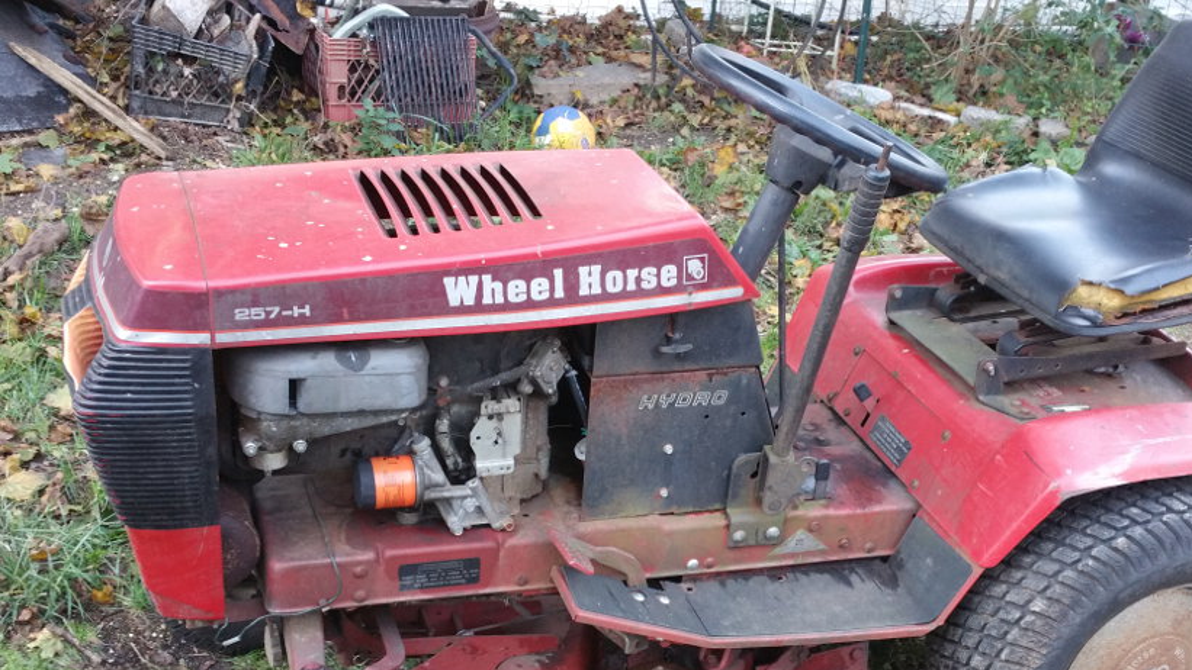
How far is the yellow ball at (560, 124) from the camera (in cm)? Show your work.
Edges: (532, 132), (596, 132)
Actual size ~ 26.7 cm
Size in pixels = 596 - 532 = 64 px
Focal length ~ 1300 px
Distance = focal length * actual size / size in pixels = 1300 * 26.7 / 64 = 542.3 cm
